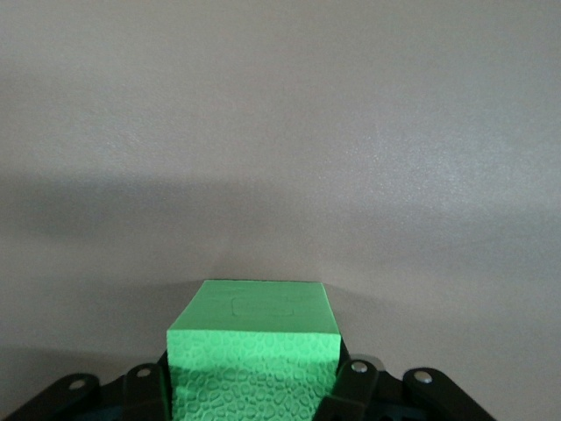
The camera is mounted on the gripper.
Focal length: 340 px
Distance of the green cube near (x=253, y=346) from the lens (cm)? Round it.
11
I'd like the distance from the camera to the spot at pixel (x=301, y=316). Give it in cm. Round it.
13
What's the z-distance of the spot at pixel (x=401, y=332) from the camera (cm)? Round it.
18
how far the green cube near (x=253, y=346) from the spot at pixel (x=256, y=189)
Give it in cm. Round it.
8
Distance of the spot at pixel (x=500, y=114) from the lens (cm)? Round it.
17
Next, the distance between the spot at pixel (x=276, y=145) and the spot at pixel (x=301, y=316). Give it in cm. Round it.
8
Depth to the spot at pixel (x=219, y=185), please. Give it in cm. Round it.
17
